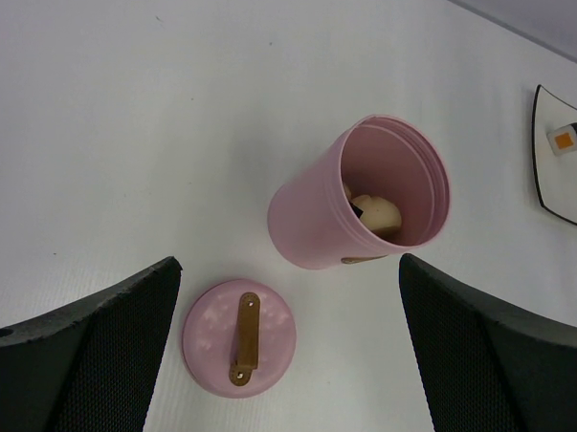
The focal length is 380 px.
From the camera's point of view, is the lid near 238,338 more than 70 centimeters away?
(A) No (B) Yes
A
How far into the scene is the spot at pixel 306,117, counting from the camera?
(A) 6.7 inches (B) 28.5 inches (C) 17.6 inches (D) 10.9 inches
C
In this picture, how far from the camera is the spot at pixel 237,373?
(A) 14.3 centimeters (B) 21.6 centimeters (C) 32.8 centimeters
C
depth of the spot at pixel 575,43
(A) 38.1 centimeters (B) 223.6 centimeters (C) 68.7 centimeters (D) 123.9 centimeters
C
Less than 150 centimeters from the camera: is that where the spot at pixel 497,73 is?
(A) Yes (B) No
A
